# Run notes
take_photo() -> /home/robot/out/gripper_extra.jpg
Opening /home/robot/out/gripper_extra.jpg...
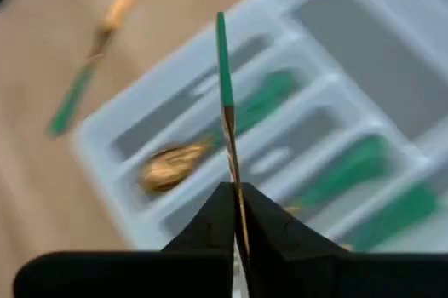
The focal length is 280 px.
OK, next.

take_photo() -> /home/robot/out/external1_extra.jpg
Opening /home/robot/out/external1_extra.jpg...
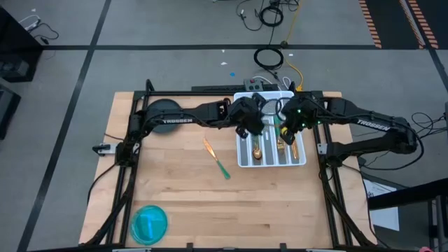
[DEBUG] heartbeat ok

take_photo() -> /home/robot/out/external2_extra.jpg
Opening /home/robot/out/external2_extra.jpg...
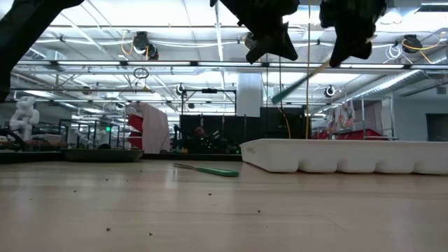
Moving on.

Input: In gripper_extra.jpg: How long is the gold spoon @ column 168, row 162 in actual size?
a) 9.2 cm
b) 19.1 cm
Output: a
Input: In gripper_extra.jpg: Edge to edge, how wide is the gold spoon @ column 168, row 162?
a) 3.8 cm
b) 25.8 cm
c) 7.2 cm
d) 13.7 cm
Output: a
